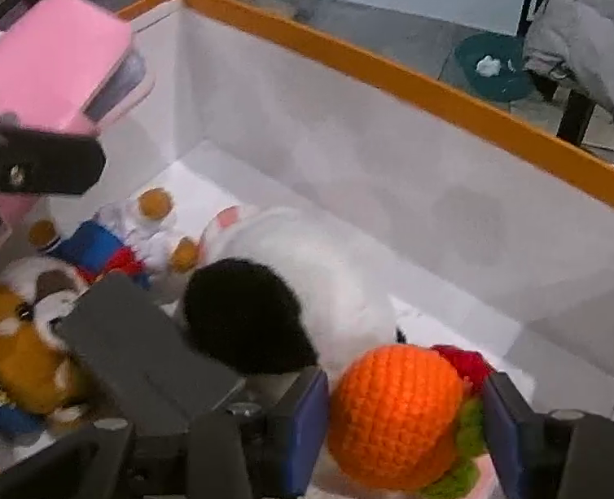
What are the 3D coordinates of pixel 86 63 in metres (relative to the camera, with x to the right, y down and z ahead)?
(-0.072, -0.058, 0.180)

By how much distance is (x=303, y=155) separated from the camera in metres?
0.322

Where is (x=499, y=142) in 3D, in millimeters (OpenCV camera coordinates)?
(75, -42, 229)

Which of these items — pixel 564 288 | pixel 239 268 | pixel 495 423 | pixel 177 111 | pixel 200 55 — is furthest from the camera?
pixel 177 111

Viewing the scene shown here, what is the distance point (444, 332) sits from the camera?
29.5cm

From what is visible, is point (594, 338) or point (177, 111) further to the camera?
point (177, 111)

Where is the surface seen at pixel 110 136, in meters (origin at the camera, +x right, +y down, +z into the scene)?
(-0.110, -0.061, 0.324)

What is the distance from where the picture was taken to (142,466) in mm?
88

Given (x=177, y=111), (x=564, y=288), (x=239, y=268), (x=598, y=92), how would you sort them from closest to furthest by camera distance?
(x=239, y=268), (x=564, y=288), (x=177, y=111), (x=598, y=92)

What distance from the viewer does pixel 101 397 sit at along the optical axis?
0.843 feet

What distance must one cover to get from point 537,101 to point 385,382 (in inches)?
63.21

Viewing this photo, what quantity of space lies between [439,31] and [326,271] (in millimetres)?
1724

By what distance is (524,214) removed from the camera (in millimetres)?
243

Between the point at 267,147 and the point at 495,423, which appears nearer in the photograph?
the point at 495,423

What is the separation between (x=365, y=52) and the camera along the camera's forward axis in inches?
9.85

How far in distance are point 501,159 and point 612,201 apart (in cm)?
4.8

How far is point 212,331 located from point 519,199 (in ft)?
0.436

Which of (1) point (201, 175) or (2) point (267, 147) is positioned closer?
(2) point (267, 147)

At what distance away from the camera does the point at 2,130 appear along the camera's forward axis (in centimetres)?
14.2

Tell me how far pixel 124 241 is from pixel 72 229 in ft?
0.200

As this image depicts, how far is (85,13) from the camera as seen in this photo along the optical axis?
0.192m

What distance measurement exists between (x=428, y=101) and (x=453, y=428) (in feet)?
0.488

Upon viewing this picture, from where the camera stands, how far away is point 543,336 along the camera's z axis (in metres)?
0.284
